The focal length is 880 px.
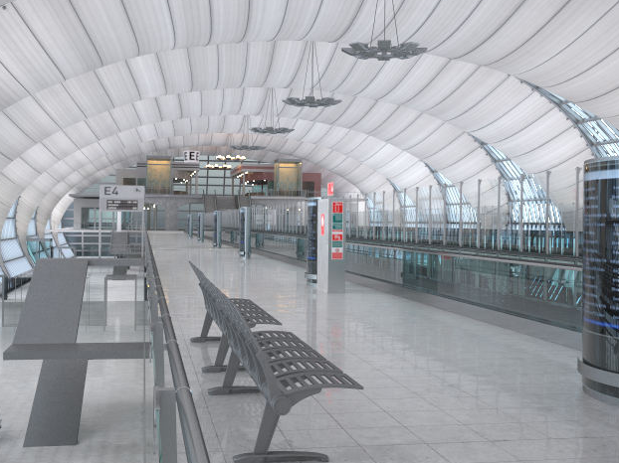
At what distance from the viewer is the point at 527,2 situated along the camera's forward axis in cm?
4499

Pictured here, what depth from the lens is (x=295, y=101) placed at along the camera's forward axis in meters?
57.5

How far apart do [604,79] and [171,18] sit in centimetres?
2435

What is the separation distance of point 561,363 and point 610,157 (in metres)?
2.72

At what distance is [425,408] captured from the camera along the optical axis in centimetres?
647

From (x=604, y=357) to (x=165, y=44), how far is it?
43.4m

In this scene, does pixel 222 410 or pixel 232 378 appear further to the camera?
pixel 232 378

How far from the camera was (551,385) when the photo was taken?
7431mm

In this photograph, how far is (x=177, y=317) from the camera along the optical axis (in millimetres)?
12384

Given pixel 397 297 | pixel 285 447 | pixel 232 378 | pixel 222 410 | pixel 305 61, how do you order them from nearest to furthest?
pixel 285 447, pixel 222 410, pixel 232 378, pixel 397 297, pixel 305 61

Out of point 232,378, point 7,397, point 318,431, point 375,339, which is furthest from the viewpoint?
point 7,397

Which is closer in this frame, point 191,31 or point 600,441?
point 600,441

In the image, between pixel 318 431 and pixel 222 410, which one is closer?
pixel 318 431

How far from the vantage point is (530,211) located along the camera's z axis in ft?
47.6

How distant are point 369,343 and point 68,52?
37715mm

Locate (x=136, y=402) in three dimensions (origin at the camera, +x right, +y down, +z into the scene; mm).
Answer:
(-5980, 5940, 30772)

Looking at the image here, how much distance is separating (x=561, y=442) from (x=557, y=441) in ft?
0.11

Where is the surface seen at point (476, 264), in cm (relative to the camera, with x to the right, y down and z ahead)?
(242, 48, 1280)

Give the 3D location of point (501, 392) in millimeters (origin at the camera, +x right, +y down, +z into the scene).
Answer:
(1536, 1294, 7105)

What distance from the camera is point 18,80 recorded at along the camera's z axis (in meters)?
44.3

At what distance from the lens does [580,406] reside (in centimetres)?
659

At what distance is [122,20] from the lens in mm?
43170

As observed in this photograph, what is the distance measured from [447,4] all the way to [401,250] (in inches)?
1253
